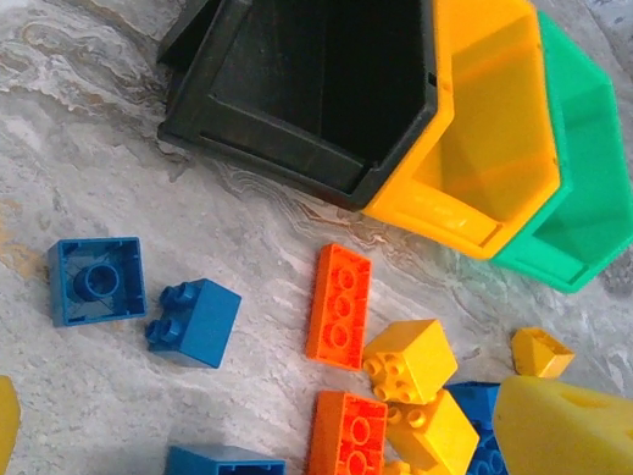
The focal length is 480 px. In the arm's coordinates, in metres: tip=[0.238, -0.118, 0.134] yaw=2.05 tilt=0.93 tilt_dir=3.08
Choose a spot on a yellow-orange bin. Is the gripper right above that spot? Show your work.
Yellow-orange bin: pixel (487, 137)
Spot straight below the gripper: (80, 389)
Gap right in the image ≈ 0.251 m
Gap up in the image ≈ 0.167 m
Image right, in the arm's axes = (cos(yaw), sin(yaw)) = (cos(2.05), sin(2.05)) = (-0.461, 0.887)
Image up, in the arm's axes = (-sin(yaw), cos(yaw)) = (-0.887, -0.461)
Move = gap right × image right + gap up × image up = 0.251 × (-0.461, 0.887) + 0.167 × (-0.887, -0.461) = (-0.264, 0.146) m
New position = tip + move = (0.238, -0.118) + (-0.264, 0.146) = (-0.026, 0.028) m
Length of the move = √((-0.264)² + 0.146²) = 0.302 m
Lined up (within 0.02 m)? 0.302 ≥ 0.02, so no
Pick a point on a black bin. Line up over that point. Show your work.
Black bin: pixel (340, 51)
Spot straight below the gripper: (80, 389)
Gap right in the image ≈ 0.132 m
Gap up in the image ≈ 0.201 m
Image right, in the arm's axes = (cos(yaw), sin(yaw)) = (cos(2.05), sin(2.05)) = (-0.461, 0.887)
Image up, in the arm's axes = (-sin(yaw), cos(yaw)) = (-0.887, -0.461)
Move = gap right × image right + gap up × image up = 0.132 × (-0.461, 0.887) + 0.201 × (-0.887, -0.461) = (-0.239, 0.024) m
New position = tip + move = (0.238, -0.118) + (-0.239, 0.024) = (-0.001, -0.094) m
Length of the move = √((-0.239)² + 0.024²) = 0.240 m
Lined up before the move (within 0.02 m)? 0.240 ≥ 0.02, so no
